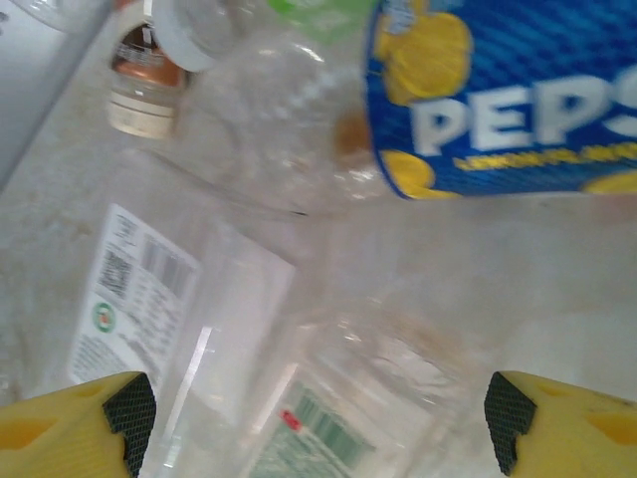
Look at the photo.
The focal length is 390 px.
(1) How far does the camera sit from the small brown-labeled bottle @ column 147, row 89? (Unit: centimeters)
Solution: 19.8 cm
